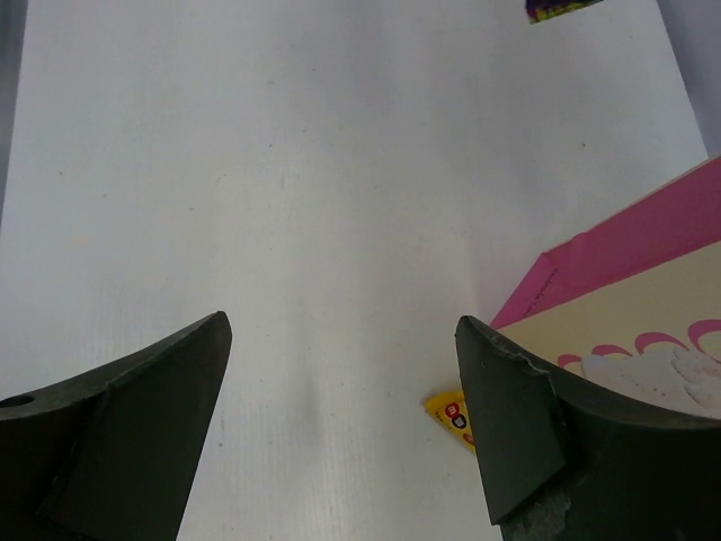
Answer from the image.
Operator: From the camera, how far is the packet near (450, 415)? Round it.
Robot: The camera's distance to the packet near (450, 415) comes out to 0.34 metres.
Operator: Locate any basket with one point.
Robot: This photo doesn't show any basket.
